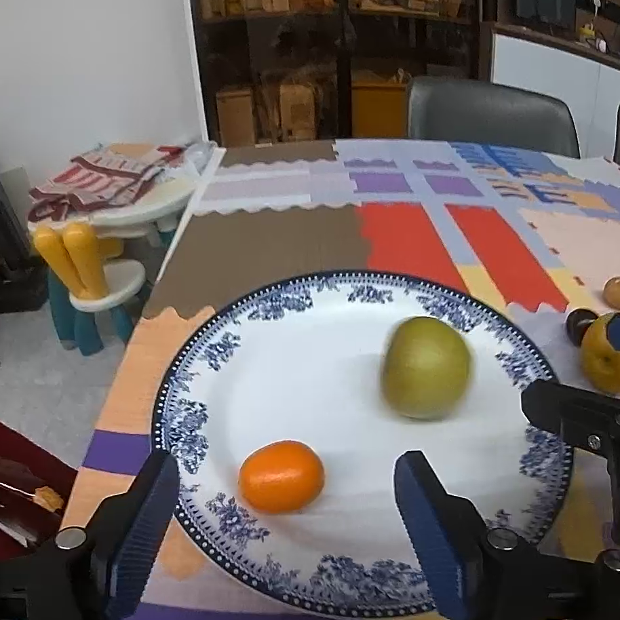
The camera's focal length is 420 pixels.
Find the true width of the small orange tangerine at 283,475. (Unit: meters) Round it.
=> It's about 0.03 meters across.
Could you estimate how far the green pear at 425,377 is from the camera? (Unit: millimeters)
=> It's about 180 millimeters away.
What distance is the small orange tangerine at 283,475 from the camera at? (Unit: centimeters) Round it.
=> I'd say 16 centimeters.
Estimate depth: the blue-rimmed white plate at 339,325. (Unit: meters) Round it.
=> It's roughly 0.25 meters from the lens.
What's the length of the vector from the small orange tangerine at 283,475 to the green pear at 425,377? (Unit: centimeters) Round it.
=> Roughly 8 centimeters in a straight line.
